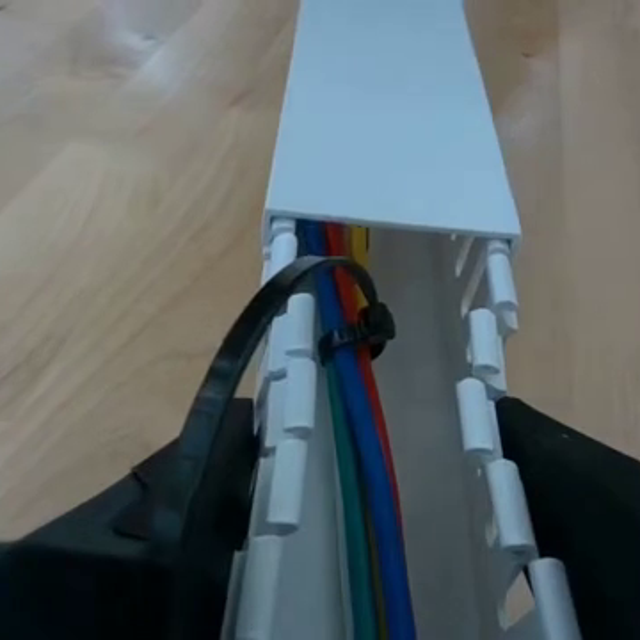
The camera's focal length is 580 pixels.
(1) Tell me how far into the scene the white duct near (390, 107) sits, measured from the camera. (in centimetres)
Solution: 13.8 cm
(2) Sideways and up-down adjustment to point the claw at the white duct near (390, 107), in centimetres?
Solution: right: 0.5 cm and up: 5.7 cm
